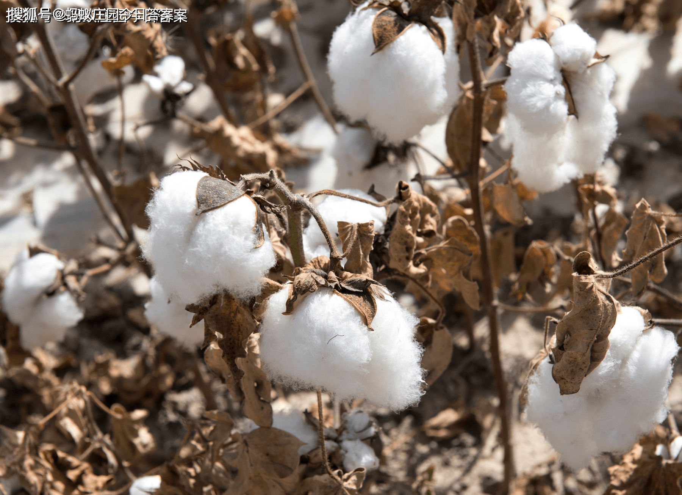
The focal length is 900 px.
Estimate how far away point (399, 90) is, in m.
0.447
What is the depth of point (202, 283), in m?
0.375
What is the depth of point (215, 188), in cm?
37.2
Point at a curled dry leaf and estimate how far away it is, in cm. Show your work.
Location: (583, 327)
Edges: (569, 393), (591, 256)
Apparent span = √((591 - 569)² + (393 - 256)²) = 139 px
Actual span ≈ 6.0 cm
Distance = focal length · actual span / apparent span = 900 · 6.0 / 139 = 38.8 cm
